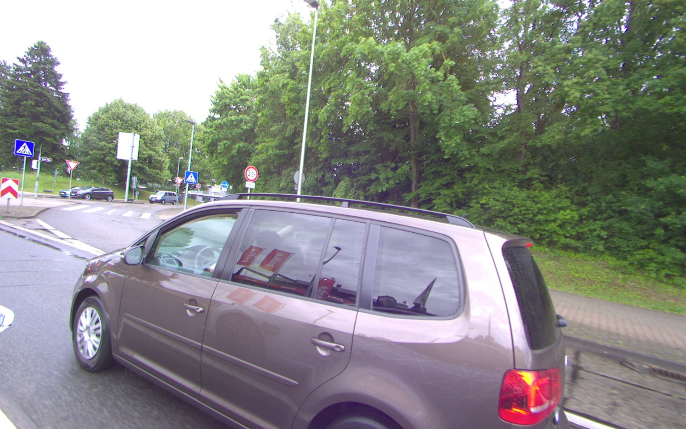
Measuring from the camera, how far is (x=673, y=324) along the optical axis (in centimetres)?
807

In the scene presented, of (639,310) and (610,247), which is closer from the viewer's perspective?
(639,310)

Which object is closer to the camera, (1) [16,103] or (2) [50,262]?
(2) [50,262]

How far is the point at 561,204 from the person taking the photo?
1364 centimetres

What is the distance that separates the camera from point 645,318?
8.38 meters

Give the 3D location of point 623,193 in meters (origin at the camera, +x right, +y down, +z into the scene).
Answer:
(9.43, -0.98, 11.93)

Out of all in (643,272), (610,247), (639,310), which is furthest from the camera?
(610,247)

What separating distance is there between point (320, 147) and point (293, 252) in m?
18.3

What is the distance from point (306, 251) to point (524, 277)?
1.47 m

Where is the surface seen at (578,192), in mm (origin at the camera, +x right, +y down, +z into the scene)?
(10541, -1388, 15880)

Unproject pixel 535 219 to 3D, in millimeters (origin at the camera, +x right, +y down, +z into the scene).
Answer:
(7644, -191, 14098)

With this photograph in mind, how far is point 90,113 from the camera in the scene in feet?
177

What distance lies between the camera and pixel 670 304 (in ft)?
35.2

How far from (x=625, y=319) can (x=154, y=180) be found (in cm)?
6192

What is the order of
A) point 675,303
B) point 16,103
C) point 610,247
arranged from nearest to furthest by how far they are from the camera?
1. point 675,303
2. point 610,247
3. point 16,103

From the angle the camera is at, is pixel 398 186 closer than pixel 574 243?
No

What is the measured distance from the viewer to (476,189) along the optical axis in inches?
613

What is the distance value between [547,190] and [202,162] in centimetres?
7095

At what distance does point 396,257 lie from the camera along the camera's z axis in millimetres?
1810

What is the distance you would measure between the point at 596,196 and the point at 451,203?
5.81 m

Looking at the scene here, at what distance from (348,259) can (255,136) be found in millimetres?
30941

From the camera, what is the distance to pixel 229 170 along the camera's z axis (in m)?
36.2

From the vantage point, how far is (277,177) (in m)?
27.4
